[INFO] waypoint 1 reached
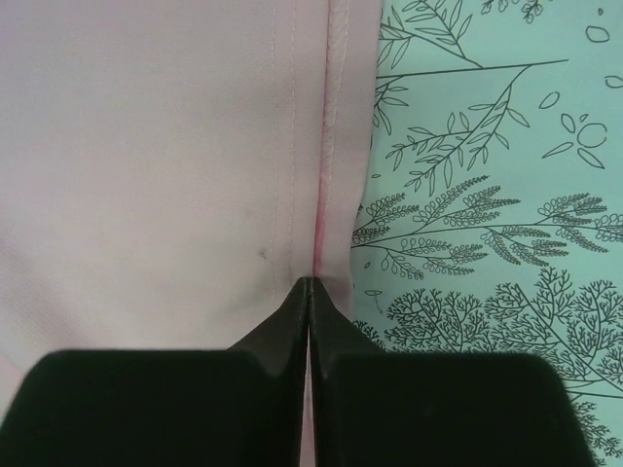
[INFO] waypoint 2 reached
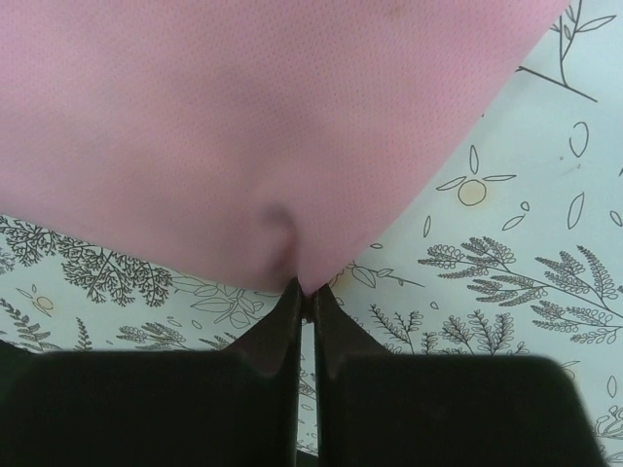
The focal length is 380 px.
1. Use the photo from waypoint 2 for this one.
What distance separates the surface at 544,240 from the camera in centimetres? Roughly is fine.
roughly 13 centimetres
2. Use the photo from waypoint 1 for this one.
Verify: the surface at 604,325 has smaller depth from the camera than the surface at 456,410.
no
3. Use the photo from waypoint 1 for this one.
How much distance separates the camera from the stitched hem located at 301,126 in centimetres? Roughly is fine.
roughly 14 centimetres
